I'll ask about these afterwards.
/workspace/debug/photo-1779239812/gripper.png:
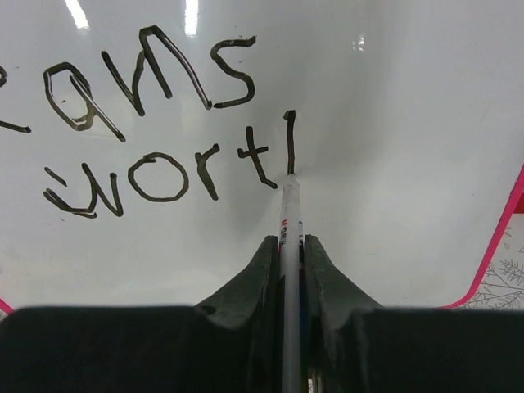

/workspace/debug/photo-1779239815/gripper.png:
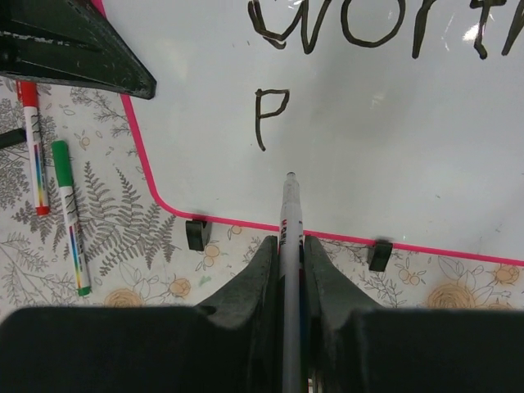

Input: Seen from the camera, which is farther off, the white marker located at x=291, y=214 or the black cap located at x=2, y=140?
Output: black cap
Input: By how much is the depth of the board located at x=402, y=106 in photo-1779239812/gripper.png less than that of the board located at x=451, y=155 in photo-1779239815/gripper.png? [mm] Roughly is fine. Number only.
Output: 50
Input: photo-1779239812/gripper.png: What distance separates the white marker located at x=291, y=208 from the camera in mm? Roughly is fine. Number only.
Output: 155
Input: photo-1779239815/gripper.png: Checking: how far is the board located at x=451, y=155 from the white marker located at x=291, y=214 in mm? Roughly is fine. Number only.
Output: 125
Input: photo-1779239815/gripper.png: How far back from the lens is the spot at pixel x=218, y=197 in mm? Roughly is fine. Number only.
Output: 283
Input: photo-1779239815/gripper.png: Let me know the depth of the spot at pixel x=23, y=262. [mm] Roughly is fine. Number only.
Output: 347
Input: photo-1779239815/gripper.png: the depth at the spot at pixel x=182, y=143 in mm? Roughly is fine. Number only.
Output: 255
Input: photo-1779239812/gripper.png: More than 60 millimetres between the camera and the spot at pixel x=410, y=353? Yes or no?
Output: No
